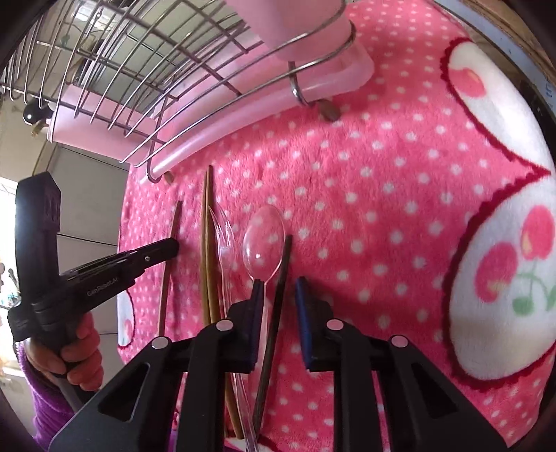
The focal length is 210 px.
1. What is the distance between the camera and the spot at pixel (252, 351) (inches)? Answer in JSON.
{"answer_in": 2.6}
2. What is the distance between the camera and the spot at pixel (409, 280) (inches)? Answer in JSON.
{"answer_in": 3.7}
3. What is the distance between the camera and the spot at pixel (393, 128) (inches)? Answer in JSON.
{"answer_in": 4.3}
